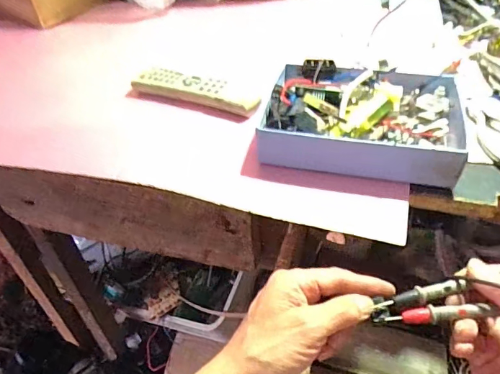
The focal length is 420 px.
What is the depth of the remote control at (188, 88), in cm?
49.0
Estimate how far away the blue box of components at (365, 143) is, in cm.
41.2
